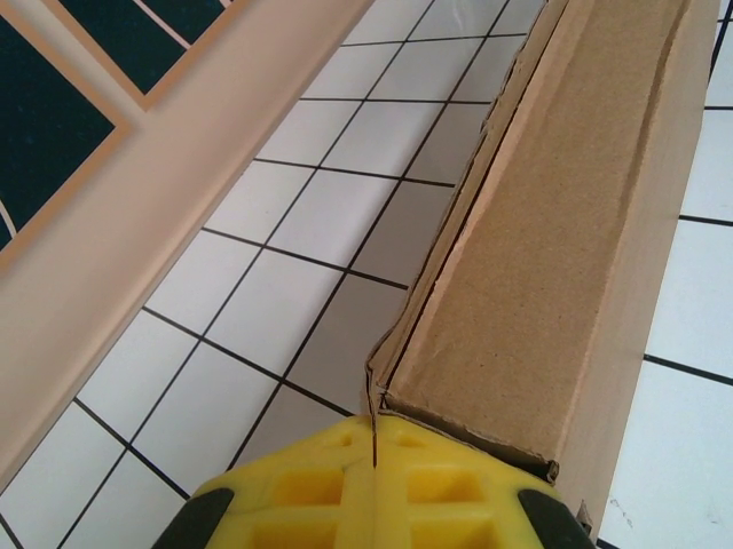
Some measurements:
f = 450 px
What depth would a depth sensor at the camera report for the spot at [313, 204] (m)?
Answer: 0.428
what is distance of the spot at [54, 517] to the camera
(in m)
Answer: 0.347
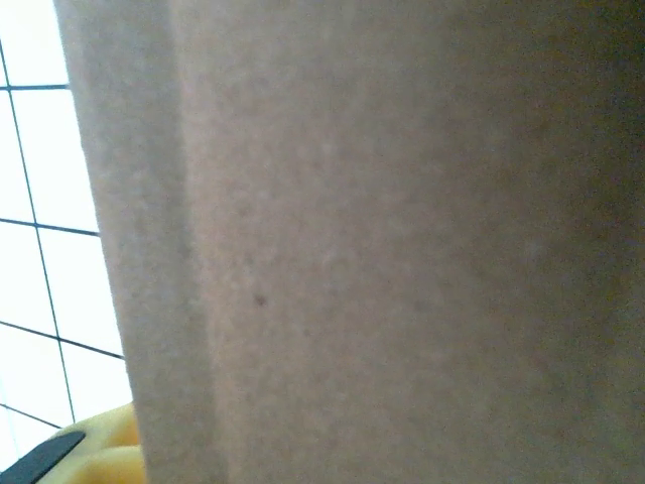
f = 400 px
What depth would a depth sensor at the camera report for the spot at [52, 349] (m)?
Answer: 0.343
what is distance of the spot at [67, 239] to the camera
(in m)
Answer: 0.298
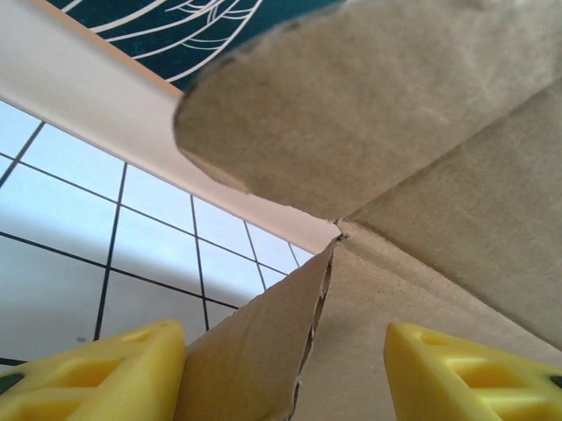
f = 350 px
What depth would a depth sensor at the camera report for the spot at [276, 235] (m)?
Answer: 0.612
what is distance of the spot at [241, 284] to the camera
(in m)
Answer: 0.426
